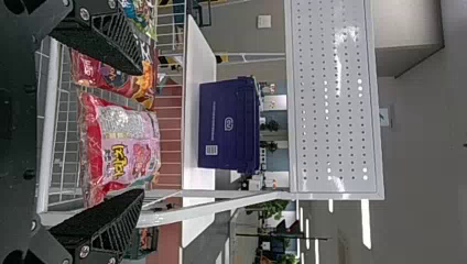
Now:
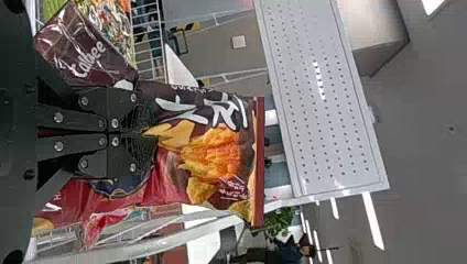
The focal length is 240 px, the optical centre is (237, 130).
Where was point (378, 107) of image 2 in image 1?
[394, 110]
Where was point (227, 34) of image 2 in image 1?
[253, 12]
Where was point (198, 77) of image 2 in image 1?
[217, 52]
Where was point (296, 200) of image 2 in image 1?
[293, 195]
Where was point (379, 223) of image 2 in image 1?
[371, 224]
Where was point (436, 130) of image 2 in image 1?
[450, 144]
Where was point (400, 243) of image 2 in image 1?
[387, 246]
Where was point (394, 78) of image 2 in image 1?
[418, 84]
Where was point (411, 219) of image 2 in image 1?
[403, 225]
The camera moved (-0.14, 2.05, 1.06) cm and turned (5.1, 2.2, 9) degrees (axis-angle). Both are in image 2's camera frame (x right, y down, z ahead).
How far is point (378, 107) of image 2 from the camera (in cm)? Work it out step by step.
In image 1: (394, 110)
Lens distortion: small
Without the rotation = (394, 110) rotated by (-5.1, -2.2, -9) degrees = (377, 109)
Shift in y = 109 - 107 = 2 px, too small to triangulate
Depth ≈ 292.3 cm
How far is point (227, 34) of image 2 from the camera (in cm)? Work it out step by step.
In image 1: (253, 12)
Lens distortion: small
Without the rotation = (253, 12) rotated by (-5.1, -2.2, -9) degrees = (227, 37)
Shift in y = 37 - 34 = 3 px, too small to triangulate
Depth ≈ 242.3 cm
